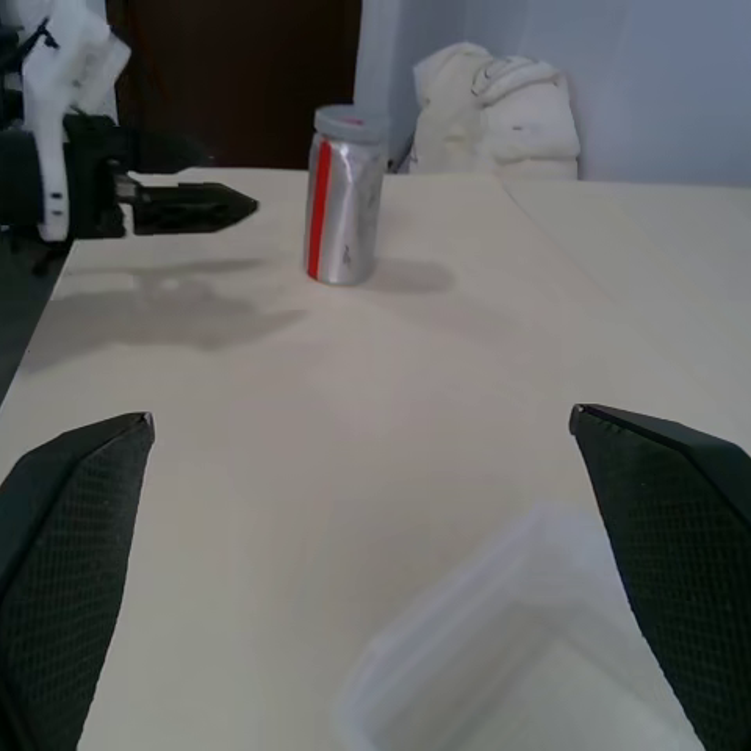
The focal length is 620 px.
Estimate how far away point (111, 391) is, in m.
0.337
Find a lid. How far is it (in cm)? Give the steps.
Position in the image: (340, 121)
Edges: (314, 118), (387, 128)
Apparent size = √((387 − 314)² + (128 − 118)²) = 74 px
Physical size ≈ 4.8 cm
Depth = focal length × physical size ÷ apparent size = 620 × 4.8 ÷ 74 = 40.2 cm
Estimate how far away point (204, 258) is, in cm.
45.8
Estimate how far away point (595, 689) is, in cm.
22.4
